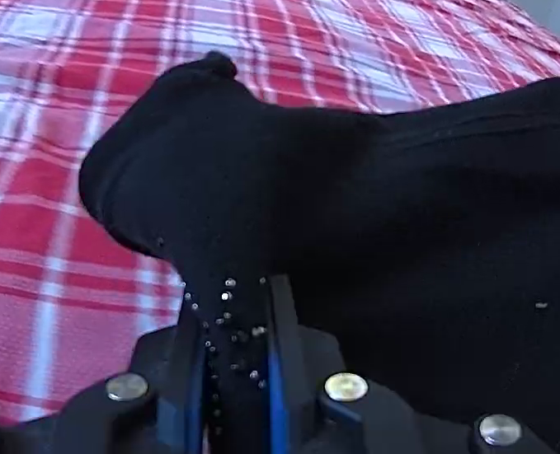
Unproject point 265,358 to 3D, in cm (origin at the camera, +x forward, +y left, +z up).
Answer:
(9.9, 0.3, -2.6)

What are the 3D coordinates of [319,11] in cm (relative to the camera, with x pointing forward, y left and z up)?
(60.7, -5.5, 27.6)

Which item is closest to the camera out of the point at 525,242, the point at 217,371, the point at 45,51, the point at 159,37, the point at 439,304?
the point at 217,371

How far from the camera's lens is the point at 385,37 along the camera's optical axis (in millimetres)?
593

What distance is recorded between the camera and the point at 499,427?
0.07m

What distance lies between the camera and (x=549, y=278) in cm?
16.7

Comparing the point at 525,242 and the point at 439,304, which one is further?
the point at 525,242

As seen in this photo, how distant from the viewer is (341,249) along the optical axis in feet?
0.45

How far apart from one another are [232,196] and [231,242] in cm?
1.3

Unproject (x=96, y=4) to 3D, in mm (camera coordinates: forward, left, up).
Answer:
(445, 182, 220)

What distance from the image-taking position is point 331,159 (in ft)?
0.48

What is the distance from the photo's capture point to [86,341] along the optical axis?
189 millimetres

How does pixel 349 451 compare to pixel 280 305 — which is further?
pixel 280 305

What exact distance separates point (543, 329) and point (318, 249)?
92mm

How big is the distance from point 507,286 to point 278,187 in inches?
3.57

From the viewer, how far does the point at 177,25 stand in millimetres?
447

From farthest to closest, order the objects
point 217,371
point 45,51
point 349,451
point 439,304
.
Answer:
point 45,51
point 439,304
point 217,371
point 349,451

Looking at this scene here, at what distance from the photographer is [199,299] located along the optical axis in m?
0.10

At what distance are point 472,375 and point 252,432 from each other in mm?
84

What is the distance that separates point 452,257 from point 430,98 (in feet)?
1.23

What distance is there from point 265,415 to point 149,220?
55mm

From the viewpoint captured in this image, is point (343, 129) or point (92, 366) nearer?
point (343, 129)

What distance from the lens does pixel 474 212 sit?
6.56 inches
